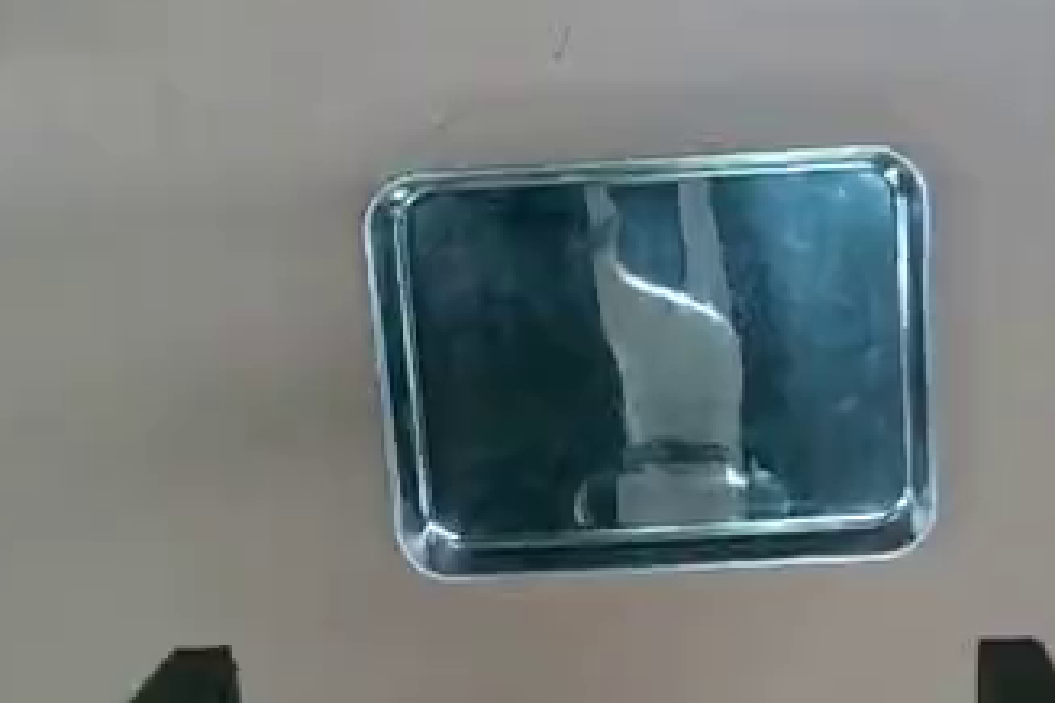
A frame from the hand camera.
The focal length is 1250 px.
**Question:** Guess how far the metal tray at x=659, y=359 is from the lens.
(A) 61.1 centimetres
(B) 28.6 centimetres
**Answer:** (A) 61.1 centimetres

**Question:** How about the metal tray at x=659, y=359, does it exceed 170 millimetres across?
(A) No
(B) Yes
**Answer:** (B) Yes

